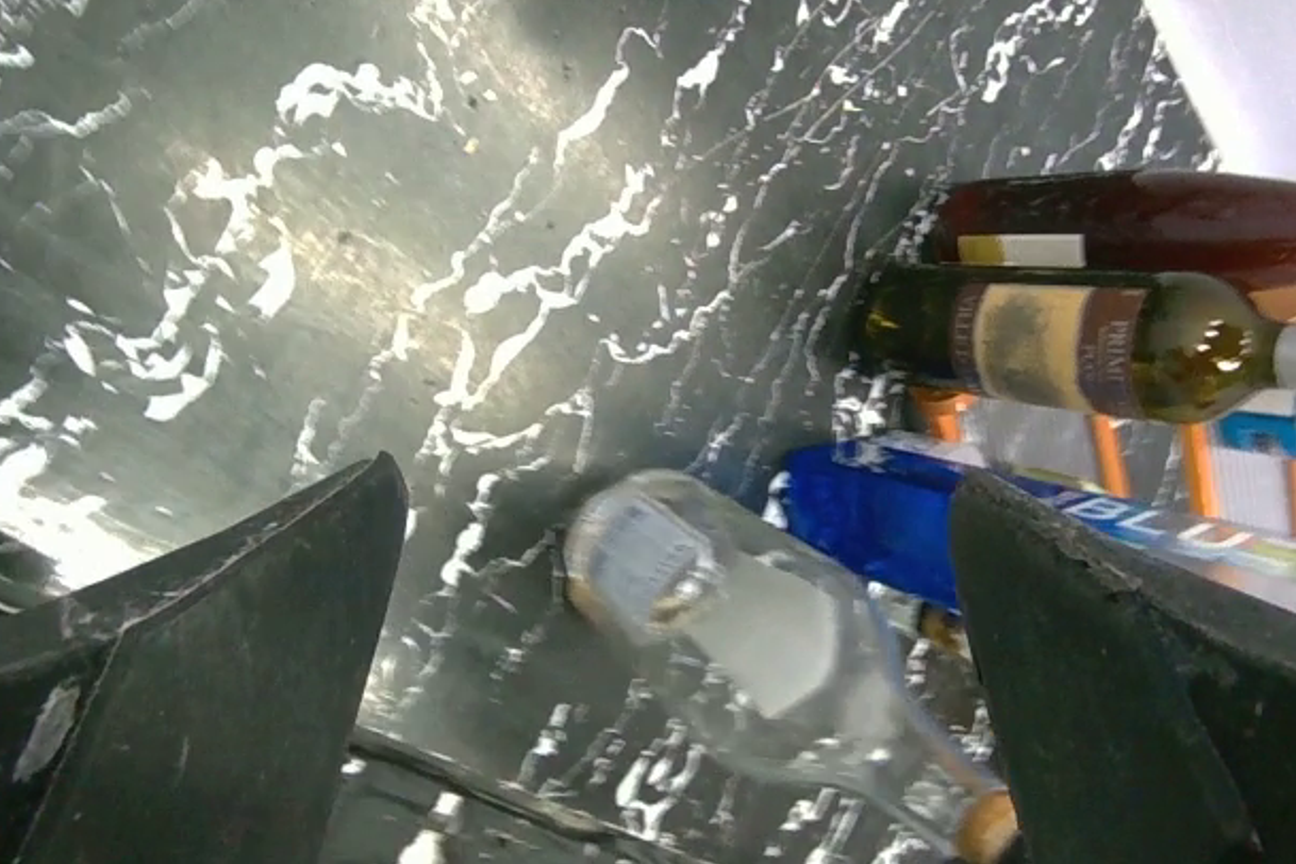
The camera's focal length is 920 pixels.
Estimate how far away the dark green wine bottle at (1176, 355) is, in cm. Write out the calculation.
Real span: about 6.8 cm
Opposite edges: (1174, 422), (1179, 273)
Apparent span = sqrt((1179 - 1174)^2 + (422 - 273)^2) = 149 px
Distance from the camera = focal length * real span / apparent span = 920 * 6.8 / 149 = 42.0 cm
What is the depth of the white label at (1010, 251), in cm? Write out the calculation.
Real span: about 7.6 cm
Opposite edges: (958, 251), (1084, 251)
Apparent span = 1084 - 958 = 126 px
Distance from the camera = focal length * real span / apparent span = 920 * 7.6 / 126 = 55.5 cm
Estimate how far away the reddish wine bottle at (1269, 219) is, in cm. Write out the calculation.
Real span: about 5.2 cm
Opposite edges: (1265, 285), (1272, 179)
Apparent span = sqrt((1272 - 1265)^2 + (285 - 179)^2) = 106 px
Distance from the camera = focal length * real span / apparent span = 920 * 5.2 / 106 = 45.1 cm
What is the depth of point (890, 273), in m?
0.554
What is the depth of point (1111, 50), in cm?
69.6
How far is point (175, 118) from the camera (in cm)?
32.8
